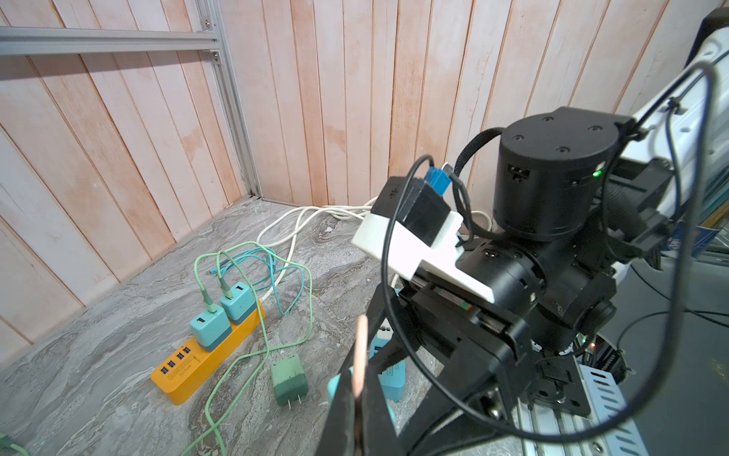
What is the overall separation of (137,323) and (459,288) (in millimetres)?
518

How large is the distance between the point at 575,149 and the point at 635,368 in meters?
0.408

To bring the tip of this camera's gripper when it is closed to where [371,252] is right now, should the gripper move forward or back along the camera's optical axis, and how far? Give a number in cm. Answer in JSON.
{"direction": "forward", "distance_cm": 3.8}

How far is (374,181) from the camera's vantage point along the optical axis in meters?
0.690

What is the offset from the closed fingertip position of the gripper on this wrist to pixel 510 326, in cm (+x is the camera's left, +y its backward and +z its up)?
(-8.2, -4.3, 0.3)

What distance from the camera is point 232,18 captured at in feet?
1.923

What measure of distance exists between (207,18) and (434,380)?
786 mm

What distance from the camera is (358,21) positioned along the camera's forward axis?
0.520 metres

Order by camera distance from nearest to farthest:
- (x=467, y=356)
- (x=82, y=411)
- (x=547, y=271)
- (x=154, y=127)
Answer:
(x=467, y=356) → (x=547, y=271) → (x=82, y=411) → (x=154, y=127)

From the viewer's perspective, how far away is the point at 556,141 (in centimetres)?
15.0

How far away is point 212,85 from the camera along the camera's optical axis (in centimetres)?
64.7

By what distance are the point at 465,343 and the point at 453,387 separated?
23 mm

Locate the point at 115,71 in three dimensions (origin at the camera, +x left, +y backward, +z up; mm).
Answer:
(443, -467, 277)

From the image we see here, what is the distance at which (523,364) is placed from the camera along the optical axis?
137mm

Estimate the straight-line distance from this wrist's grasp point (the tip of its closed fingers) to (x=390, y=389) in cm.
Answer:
26.7

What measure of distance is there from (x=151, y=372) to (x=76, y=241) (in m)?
0.283

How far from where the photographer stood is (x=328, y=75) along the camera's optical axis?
1.935 feet

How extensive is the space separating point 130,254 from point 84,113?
0.831 feet

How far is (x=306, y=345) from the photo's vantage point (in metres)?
0.392

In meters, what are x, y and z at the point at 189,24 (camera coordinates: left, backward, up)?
(0.371, -0.562, 0.430)

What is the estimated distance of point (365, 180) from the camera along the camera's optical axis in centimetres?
69.8

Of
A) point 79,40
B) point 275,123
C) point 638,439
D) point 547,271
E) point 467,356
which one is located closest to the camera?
point 467,356

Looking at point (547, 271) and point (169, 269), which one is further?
point (169, 269)

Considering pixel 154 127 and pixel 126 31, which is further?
pixel 154 127

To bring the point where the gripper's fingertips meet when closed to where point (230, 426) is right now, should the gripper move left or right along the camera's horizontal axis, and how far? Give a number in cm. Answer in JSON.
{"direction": "left", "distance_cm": 15.5}

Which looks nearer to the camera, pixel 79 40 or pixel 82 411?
pixel 82 411

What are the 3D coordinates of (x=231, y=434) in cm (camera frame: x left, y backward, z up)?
(15.1, -30.4, -22.4)
